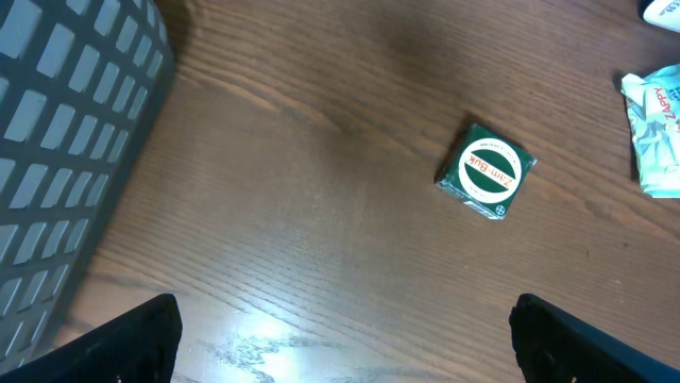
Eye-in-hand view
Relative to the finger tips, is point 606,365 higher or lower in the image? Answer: Lower.
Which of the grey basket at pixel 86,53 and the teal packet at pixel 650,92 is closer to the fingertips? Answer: The grey basket.
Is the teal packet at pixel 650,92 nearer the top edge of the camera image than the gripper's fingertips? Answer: Yes.
